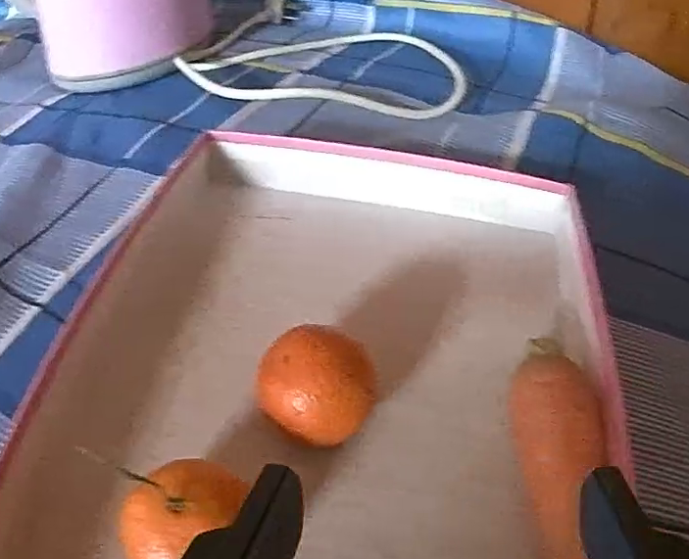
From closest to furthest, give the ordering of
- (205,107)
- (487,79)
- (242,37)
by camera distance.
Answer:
(205,107), (487,79), (242,37)

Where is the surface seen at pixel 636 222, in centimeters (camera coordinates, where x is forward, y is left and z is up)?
(31.1, -16.4, 3.4)

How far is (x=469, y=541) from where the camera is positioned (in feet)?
0.56

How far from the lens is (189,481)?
15.0cm

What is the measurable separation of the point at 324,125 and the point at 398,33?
0.16 meters

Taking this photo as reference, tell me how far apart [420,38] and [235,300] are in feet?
1.13

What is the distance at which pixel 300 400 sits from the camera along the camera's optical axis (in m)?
0.18

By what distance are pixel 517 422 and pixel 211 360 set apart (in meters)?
0.11

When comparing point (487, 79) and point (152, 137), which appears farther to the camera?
point (487, 79)

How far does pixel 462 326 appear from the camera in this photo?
0.24m

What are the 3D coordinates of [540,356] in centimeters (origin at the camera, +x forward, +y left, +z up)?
(19.8, -6.7, -2.7)

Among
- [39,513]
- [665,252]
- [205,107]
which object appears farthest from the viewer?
[205,107]

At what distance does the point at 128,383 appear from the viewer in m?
0.21

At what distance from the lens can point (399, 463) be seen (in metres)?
0.19

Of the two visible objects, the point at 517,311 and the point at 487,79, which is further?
the point at 487,79

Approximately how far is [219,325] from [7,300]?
0.352 feet

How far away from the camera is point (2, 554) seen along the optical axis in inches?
5.77

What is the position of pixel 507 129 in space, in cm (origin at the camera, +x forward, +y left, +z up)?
(34.6, -9.6, 9.1)

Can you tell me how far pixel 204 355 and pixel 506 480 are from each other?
11.9cm

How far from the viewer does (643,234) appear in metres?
0.30

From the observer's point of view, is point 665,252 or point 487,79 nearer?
point 665,252

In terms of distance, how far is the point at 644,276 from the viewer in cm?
27.8

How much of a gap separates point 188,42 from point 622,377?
383mm
